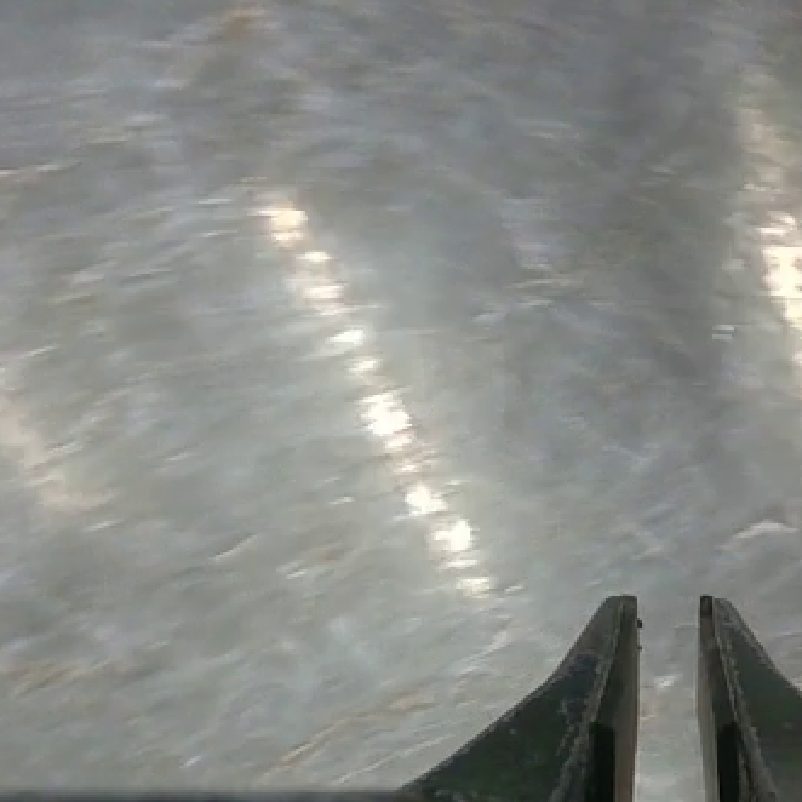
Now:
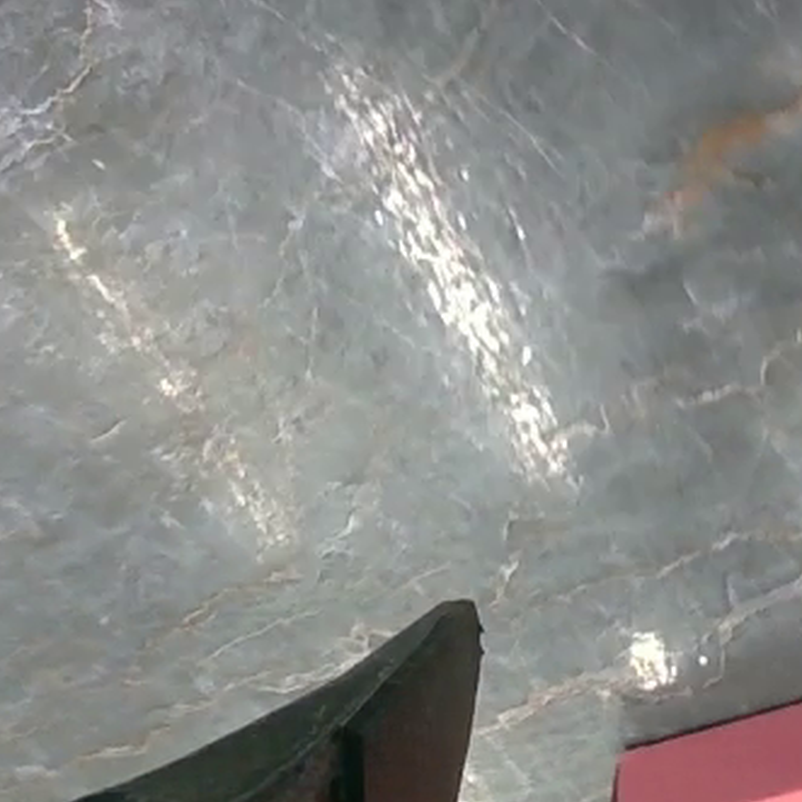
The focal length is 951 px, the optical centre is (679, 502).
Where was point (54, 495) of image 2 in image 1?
[156, 623]
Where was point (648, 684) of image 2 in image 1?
hidden
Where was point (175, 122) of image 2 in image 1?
[371, 211]
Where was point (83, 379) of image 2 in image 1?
[215, 491]
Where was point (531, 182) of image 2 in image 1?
[748, 273]
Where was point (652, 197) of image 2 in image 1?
out of view
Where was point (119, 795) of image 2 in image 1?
on the gripper
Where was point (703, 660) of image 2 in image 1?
out of view
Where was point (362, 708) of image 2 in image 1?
on the gripper
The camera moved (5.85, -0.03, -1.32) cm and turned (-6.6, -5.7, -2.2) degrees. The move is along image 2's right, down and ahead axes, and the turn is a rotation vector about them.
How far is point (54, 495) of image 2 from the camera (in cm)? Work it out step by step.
Same point in image 1: (156, 623)
Lens distortion: too large to triangulate
Depth ≈ 22.4 cm
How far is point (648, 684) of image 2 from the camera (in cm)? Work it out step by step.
Same point in image 1: hidden, so can't triangulate
Depth ≈ 24.6 cm
